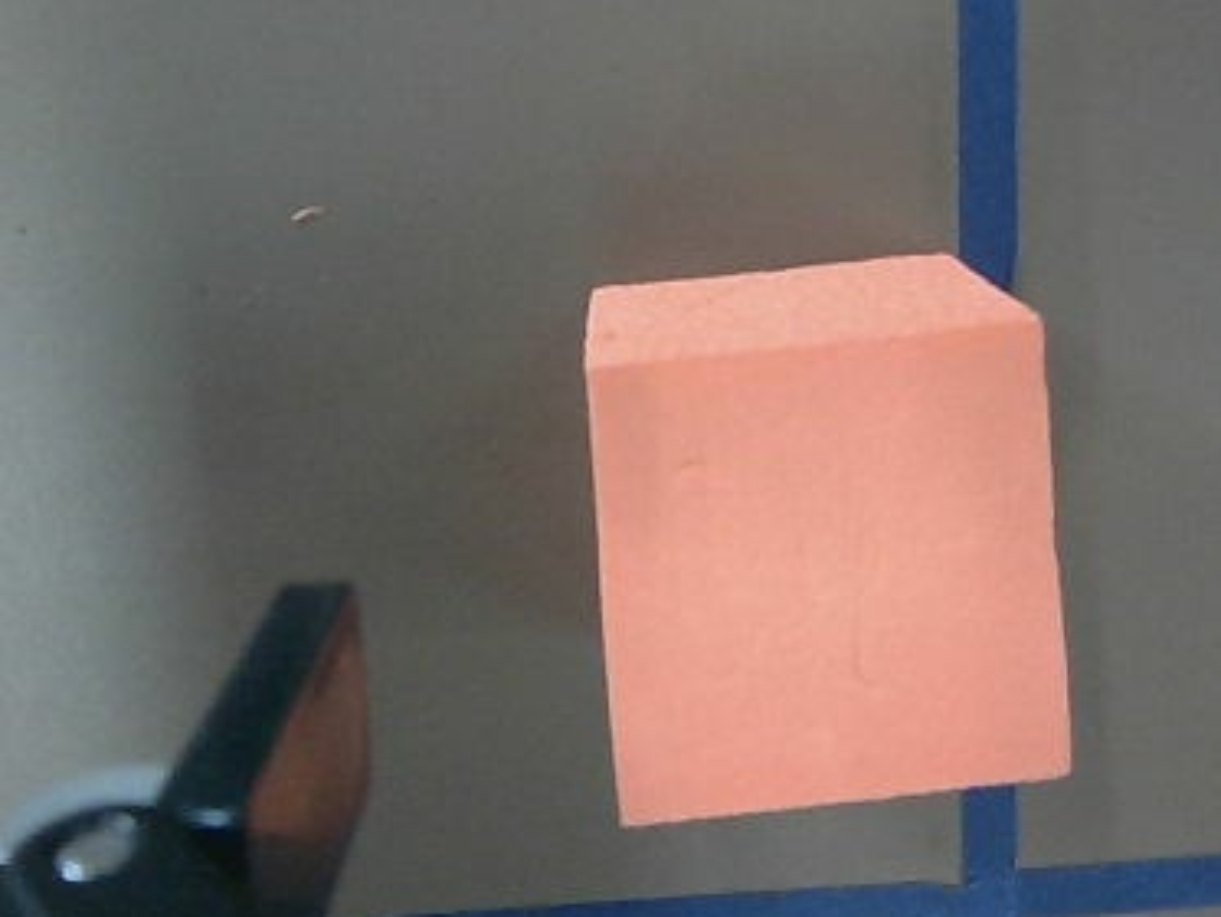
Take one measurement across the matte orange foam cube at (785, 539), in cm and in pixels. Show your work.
True size ≈ 5.8 cm
Endpoints: (601, 552), (1052, 521)
Apparent size = sqrt((1052 - 601)^2 + (552 - 521)^2) = 452 px
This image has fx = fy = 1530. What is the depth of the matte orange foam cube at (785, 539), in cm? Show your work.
Depth = focal length * true size / apparent size = 1530 * 5.8 / 452 = 19.6 cm
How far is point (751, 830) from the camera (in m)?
0.266
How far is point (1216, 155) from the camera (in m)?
0.255
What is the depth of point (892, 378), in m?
0.195
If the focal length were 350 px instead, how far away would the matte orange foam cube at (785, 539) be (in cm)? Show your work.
Depth = focal length * true size / apparent size = 350 * 5.8 / 452 = 4.5 cm
